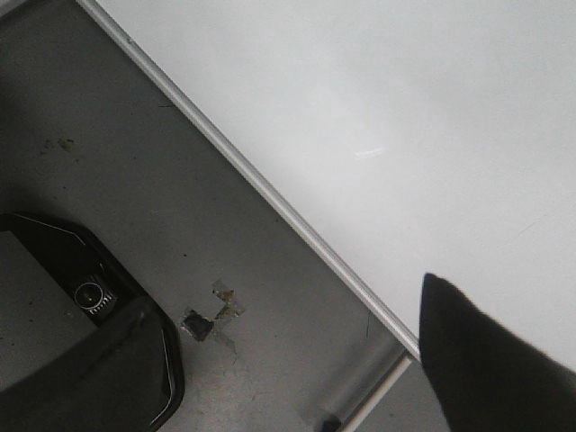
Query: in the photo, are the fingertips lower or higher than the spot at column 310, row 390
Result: higher
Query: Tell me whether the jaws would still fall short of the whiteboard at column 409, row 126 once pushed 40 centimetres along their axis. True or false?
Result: false
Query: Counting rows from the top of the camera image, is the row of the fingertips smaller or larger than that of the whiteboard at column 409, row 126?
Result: larger
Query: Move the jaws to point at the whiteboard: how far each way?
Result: right 8.3 centimetres / up 1.3 centimetres
